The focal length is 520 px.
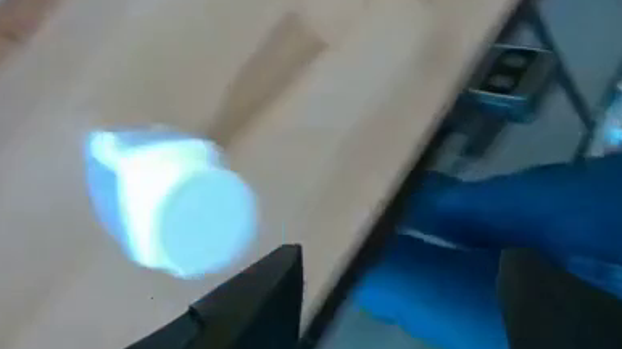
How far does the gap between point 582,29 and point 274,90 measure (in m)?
2.144

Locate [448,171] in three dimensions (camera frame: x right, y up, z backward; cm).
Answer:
(10.3, 0.2, -37.9)

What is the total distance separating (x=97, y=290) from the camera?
265 mm

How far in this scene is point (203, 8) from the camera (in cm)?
26.3

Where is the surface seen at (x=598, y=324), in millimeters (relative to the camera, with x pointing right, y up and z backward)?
(40, -21, -68)

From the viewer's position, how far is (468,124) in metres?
0.370

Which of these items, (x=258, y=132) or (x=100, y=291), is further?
(x=258, y=132)

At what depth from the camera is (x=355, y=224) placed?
1.134ft

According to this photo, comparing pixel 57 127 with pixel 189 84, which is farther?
pixel 189 84

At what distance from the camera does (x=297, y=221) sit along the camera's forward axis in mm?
320

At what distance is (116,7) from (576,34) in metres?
2.177

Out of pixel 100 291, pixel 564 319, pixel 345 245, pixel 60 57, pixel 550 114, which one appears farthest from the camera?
pixel 550 114

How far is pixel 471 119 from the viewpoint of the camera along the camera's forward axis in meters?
0.365

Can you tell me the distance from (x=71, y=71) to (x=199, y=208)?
97mm

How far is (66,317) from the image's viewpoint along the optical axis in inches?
10.21

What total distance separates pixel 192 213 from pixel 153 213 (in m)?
0.013

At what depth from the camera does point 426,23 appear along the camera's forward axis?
1.123 feet

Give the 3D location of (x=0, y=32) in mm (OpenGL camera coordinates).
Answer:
(-124, 57, -222)

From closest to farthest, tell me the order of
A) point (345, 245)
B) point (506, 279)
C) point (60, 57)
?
point (506, 279)
point (60, 57)
point (345, 245)

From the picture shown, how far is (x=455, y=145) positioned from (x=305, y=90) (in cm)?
13.3

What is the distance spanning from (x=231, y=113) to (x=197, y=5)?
5.6 cm

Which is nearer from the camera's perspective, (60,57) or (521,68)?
(60,57)

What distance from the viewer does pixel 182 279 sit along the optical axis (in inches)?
11.32
